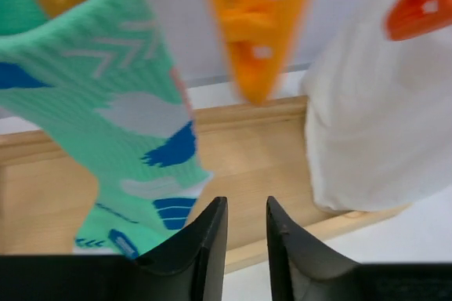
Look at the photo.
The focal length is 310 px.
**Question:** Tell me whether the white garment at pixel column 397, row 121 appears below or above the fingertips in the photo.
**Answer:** The white garment at pixel column 397, row 121 appears above the fingertips in the photo.

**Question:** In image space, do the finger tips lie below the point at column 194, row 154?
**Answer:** Yes.

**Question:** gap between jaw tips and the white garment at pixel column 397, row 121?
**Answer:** The gap is 32.2 centimetres.

